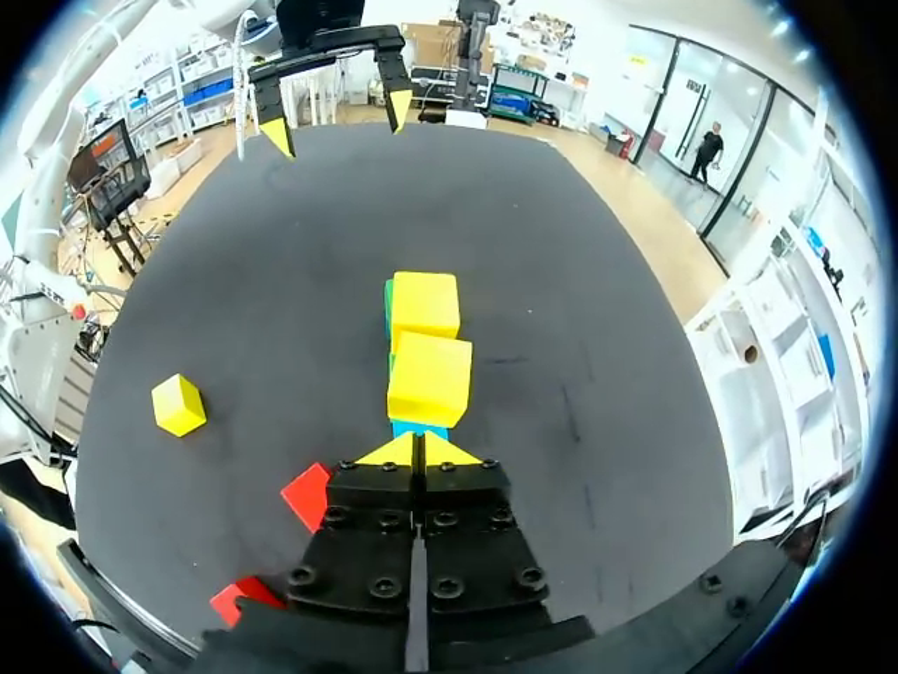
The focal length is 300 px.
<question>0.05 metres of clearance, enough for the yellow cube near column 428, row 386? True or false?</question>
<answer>True.</answer>
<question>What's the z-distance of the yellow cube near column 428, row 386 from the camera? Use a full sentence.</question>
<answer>The distance between the camera and the yellow cube near column 428, row 386 comes out to 0.110 metres.</answer>
